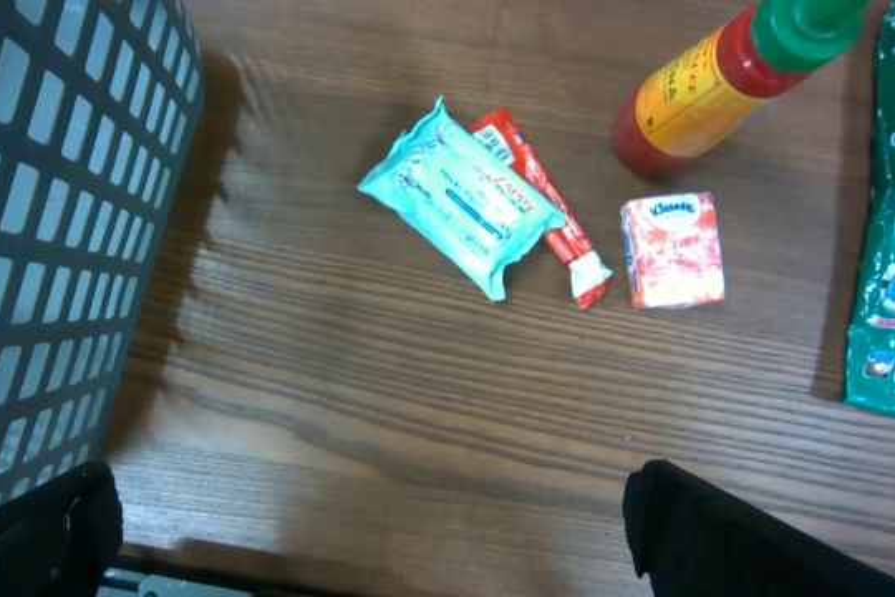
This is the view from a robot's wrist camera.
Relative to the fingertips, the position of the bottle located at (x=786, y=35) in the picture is higher.
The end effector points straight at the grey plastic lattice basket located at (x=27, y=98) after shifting 12.6 cm to the left and 5.3 cm up.
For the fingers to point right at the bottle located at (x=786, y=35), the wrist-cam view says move up.
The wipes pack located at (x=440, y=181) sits 29.0 cm from the gripper's fingertips.
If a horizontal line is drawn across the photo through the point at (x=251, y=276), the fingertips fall below it.
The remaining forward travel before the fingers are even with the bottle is 19.1 cm.
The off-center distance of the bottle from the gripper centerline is 17.9 cm to the right.
